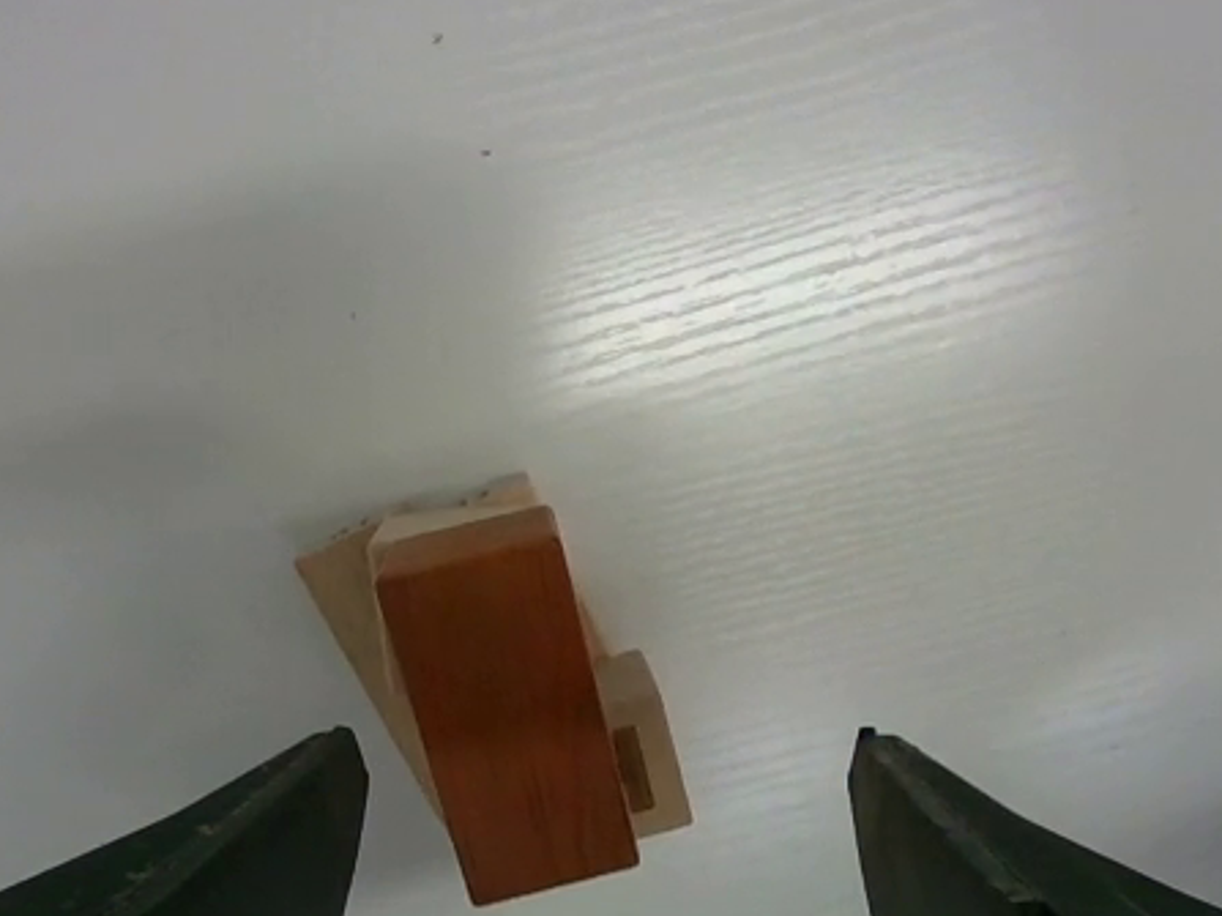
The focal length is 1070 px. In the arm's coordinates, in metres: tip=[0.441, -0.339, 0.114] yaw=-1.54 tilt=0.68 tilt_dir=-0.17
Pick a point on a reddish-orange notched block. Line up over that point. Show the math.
Reddish-orange notched block: at (479, 602)
Where the gripper would land: (581, 696)
Gap right in the picture ≈ -0.016 m
Gap up in the picture ≈ 0.017 m
Picture right, in the arm's axes = (cos(yaw), sin(yaw)) = (cos(-1.54), sin(-1.54)) = (0.031, -1.000)
Picture up, in the arm's axes = (-sin(yaw), cos(yaw)) = (1.000, 0.031)
Move = gap right · picture right + gap up · picture up = -0.016 · (0.031, -1.000) + 0.017 · (1.000, 0.031) = (0.017, 0.017) m
Target = tip + move = (0.441, -0.339) + (0.017, 0.017) = (0.458, -0.322) m
Length of the move = √(0.017² + 0.017²) = 0.024 m
Lined up before the move (within 0.02 m)? 0.024 ≥ 0.02, so no
